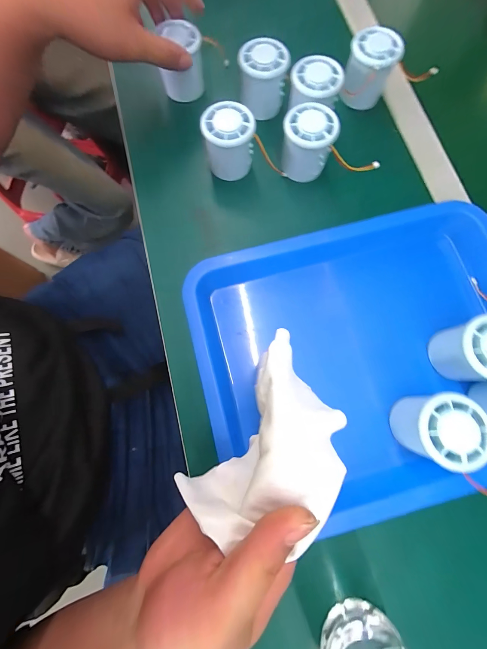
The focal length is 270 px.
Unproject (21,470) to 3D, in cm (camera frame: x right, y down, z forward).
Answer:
(-20.2, 13.2, 24.6)

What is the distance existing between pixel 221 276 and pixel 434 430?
230 millimetres

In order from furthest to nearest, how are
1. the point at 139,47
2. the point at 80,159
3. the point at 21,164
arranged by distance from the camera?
the point at 80,159, the point at 21,164, the point at 139,47

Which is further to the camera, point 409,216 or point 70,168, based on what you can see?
point 70,168

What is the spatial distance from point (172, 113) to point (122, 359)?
35.8 centimetres

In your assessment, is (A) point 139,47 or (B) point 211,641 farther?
(A) point 139,47

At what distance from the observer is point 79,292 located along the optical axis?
16.84 inches

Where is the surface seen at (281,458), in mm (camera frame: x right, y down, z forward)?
(20, 71, 144)

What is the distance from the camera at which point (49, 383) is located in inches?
11.29

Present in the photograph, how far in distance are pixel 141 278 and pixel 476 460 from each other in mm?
451

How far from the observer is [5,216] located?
1203mm

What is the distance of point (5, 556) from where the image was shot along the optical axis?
0.689ft

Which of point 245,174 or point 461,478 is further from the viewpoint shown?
point 245,174

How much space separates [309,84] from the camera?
11.86 inches

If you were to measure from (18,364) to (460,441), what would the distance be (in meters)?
0.407

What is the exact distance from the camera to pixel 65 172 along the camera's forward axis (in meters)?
0.687

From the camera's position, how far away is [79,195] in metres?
0.726

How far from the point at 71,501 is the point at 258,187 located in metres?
0.402

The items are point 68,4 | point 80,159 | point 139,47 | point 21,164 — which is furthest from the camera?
point 80,159

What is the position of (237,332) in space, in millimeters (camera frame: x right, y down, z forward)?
(-7, 8, 289)

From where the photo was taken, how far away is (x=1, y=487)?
22.2 cm

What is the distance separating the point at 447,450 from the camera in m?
0.211

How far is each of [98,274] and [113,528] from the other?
1.164ft
